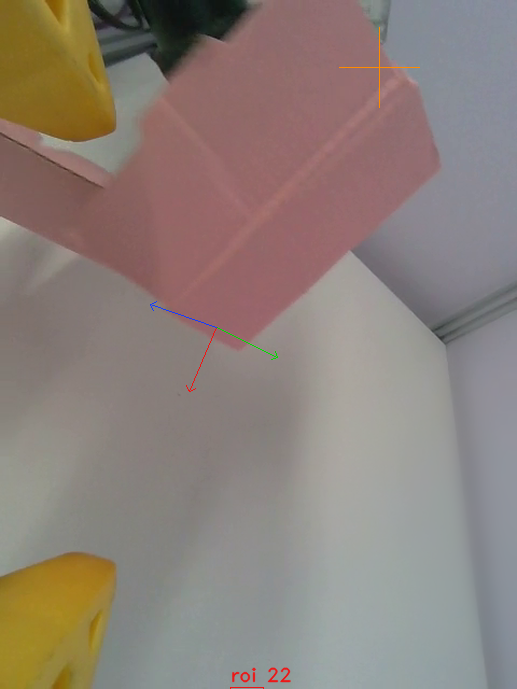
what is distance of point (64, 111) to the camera 84 mm
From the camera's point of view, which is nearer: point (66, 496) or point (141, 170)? Point (141, 170)
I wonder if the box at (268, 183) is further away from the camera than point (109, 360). No
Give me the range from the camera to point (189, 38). 228 mm
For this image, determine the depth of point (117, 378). 323 mm
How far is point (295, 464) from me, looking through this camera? 400 mm
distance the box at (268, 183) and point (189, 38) 160 mm
